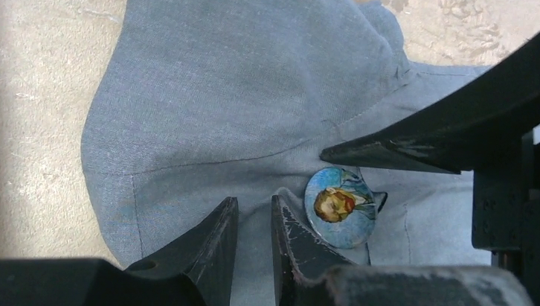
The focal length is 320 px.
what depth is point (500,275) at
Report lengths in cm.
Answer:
About 3.5 centimeters
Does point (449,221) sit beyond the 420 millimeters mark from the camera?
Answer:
Nope
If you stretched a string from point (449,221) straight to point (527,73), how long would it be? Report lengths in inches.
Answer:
About 6.3 inches
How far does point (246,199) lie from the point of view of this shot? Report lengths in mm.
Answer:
About 163 millimeters
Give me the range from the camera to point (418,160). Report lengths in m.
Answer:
About 0.152 meters
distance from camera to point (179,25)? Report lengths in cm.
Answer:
About 14.6 centimeters
